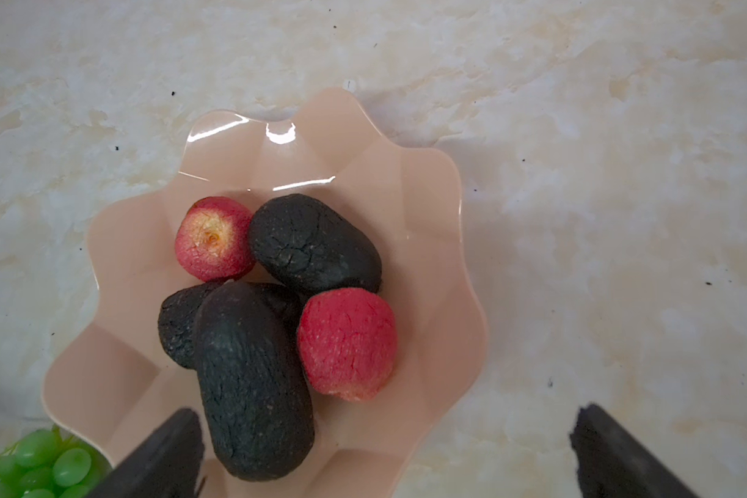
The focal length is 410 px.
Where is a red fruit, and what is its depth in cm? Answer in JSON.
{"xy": [348, 338], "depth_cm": 20.5}
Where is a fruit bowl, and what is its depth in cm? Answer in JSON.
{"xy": [116, 387], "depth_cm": 24.0}
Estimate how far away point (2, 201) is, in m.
0.389
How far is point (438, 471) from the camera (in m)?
0.232
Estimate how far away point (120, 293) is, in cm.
26.8
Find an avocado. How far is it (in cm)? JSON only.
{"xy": [308, 244], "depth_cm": 24.6}
